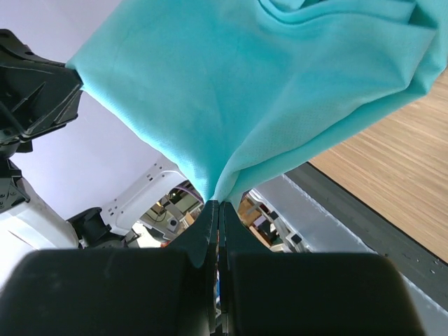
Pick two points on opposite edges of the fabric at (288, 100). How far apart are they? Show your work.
Real size ~ 22.0 cm
Endpoints: (98, 100), (413, 100)
Apparent size = 413 - 98 = 315 px
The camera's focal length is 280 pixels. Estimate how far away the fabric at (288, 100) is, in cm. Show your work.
Depth = focal length * real size / apparent size = 280 * 22.0 / 315 = 19.6 cm
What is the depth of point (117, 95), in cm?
20.5
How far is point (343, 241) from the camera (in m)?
0.51
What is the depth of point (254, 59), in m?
0.19
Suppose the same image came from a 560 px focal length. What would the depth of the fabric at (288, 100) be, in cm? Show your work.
Depth = focal length * real size / apparent size = 560 * 22.0 / 315 = 39.1 cm
